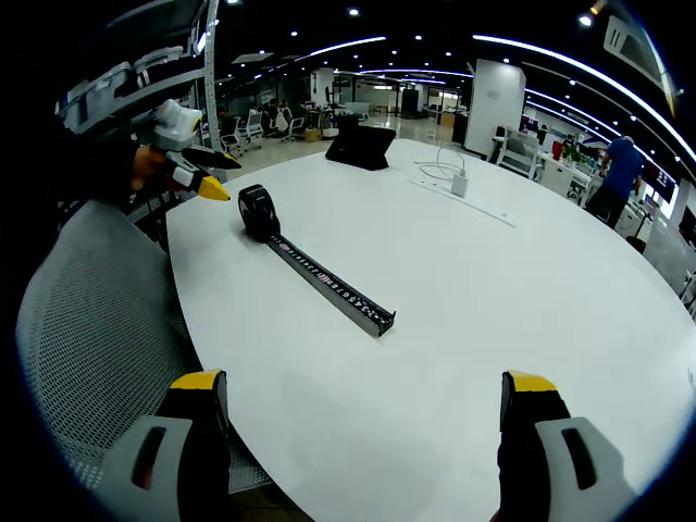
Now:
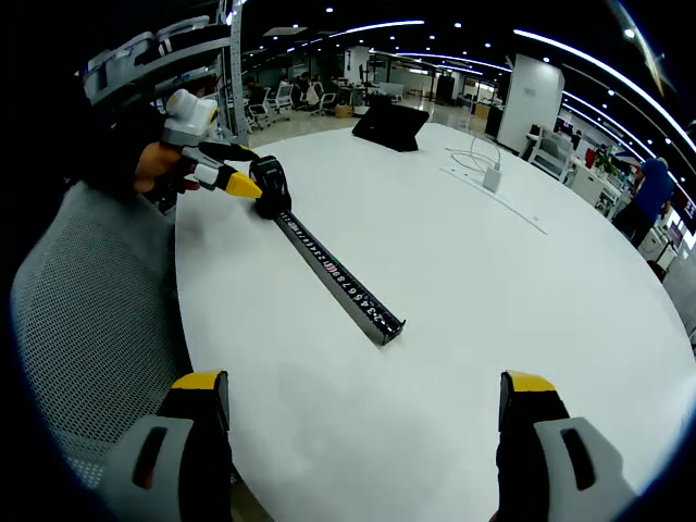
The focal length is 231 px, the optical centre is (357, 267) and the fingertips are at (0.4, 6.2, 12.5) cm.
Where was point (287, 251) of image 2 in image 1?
[282, 269]
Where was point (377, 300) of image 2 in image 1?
[369, 299]
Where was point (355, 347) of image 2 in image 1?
[354, 341]
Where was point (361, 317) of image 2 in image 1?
[357, 314]
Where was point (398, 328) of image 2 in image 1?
[390, 320]
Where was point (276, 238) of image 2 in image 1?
[270, 258]
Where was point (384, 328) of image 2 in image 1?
[378, 321]
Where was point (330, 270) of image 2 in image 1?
[323, 280]
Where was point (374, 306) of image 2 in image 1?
[367, 304]
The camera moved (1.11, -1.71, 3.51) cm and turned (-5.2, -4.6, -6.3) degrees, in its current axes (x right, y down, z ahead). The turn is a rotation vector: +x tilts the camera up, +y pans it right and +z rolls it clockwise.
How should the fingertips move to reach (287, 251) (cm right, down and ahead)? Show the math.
Match in image 1: (282, 269)
Lens distortion: small
Corrected for the turn = (282, 269) rotated by (5.2, 4.6, 6.3) degrees = (303, 241)
Parallax in x = 303 - 287 = 16 px
Pixels from centre = 303 - 357 = -54 px
Depth = (focal length * move right - pixels from centre * move ahead) / parallax = (231 * 1.11 - (-54) * 3.51) / 16 = (256.41 - (-189.54)) / 16 = 445.95 / 16 = 27.9 cm
Right of the camera ~ -8.7 cm
Down from the camera ~ -1.9 cm
From the fingertips = (right, down, depth) - fingertips = (-8.7, -1.9, 27.9) - (0.4, 6.2, 12.5) = (-9.1, -8.1, 15.4) cm
Would closing now pinch that exact spot? no
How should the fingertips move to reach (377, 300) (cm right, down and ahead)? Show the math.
Match in image 1: (369, 299)
Lens distortion: small
Corrected for the turn = (369, 299) rotated by (5.2, 4.6, 6.3) degrees = (385, 280)
Parallax in y = 280 - 300 = -20 px
Pixels from centre = 280 - 267 = 13 px
Depth = (focal length * move down - pixels from centre * move ahead) / parallax = (231 * (-1.71) - 13 * 3.51) / (-20) = (-395.01 - 45.63) / (-20) = -440.64 / (-20) = 22.0 cm
Right of the camera = (x - centre x) * depth / focal length = (377 - 357) * 22.0 / 231 = 1.9 cm
Down from the camera = (y - centre y) * depth / focal length = (300 - 267) * 22.0 / 231 = 3.1 cm
From the fingertips = (right, down, depth) - fingertips = (1.9, 3.1, 22.0) - (0.4, 6.2, 12.5) = (1.5, -3.1, 9.5) cm
Would closing now pinch that exact spot? no
